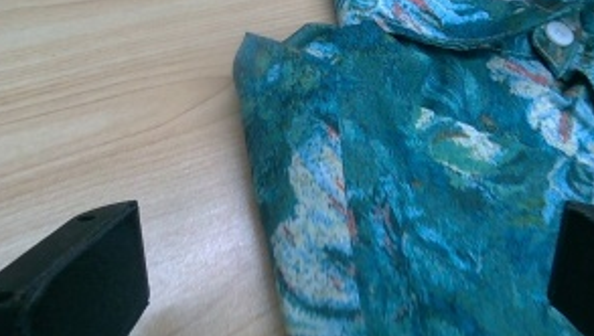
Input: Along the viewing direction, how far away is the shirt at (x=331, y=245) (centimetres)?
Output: 11.0 cm
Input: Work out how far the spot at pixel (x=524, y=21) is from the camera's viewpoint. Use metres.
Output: 0.183 m
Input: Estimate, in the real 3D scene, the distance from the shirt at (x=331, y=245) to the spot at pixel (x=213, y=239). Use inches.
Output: 1.4 in
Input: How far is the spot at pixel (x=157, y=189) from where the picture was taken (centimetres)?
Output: 13.2 cm
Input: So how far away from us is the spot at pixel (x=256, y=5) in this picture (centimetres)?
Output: 18.1 cm
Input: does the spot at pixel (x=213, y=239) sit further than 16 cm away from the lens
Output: No
